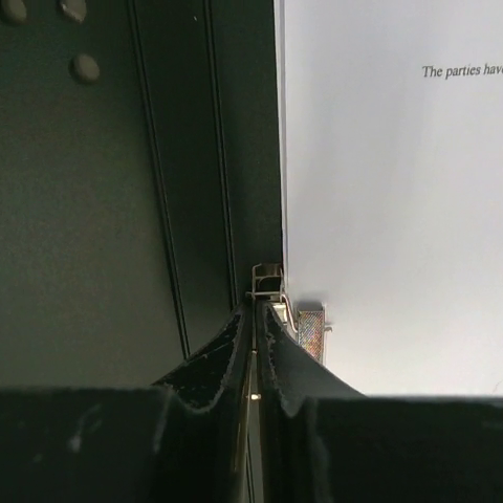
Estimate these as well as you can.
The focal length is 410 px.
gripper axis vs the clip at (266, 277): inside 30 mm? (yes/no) Yes.
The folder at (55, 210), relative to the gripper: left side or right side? The folder at (55, 210)? left.
